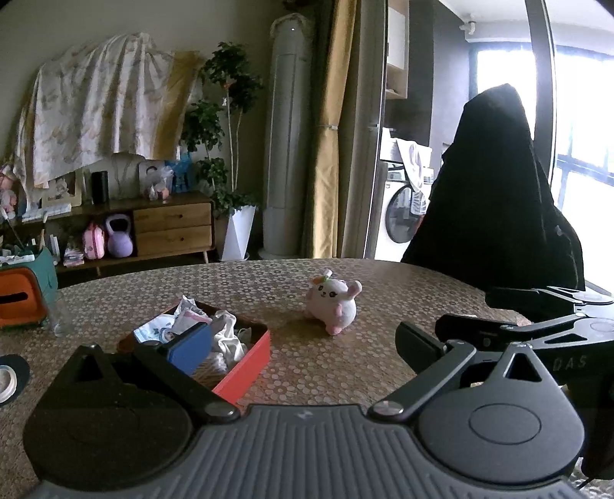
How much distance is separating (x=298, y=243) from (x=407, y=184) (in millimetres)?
951

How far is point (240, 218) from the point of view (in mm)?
1859

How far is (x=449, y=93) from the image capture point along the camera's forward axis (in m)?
2.152

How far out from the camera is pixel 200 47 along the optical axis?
4.951ft

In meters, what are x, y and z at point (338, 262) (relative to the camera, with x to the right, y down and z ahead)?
(0.102, 0.021, 0.889)

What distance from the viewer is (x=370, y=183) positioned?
5.917 ft

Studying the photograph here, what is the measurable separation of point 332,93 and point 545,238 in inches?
56.95

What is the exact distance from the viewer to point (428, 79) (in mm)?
2034

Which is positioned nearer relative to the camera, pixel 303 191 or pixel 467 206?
pixel 467 206

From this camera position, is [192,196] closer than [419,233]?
No

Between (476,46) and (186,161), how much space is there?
3160mm

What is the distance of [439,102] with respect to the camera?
2.111 meters

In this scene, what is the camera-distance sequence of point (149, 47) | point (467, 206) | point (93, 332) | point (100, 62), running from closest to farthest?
point (93, 332) < point (467, 206) < point (100, 62) < point (149, 47)

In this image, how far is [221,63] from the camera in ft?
4.738

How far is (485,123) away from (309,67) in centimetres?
128.3

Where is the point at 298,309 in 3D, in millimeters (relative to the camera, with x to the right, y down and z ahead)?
(-15, 116, 620)

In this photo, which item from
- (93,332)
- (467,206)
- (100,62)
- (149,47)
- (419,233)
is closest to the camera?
(93,332)

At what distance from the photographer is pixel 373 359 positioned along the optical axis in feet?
1.561

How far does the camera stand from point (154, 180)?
1.629m

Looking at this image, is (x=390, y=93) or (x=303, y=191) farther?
(x=390, y=93)

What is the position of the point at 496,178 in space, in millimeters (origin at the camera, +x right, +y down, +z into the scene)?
(662, -266, 812)

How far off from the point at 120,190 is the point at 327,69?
1592 millimetres

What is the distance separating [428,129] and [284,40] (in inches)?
55.32
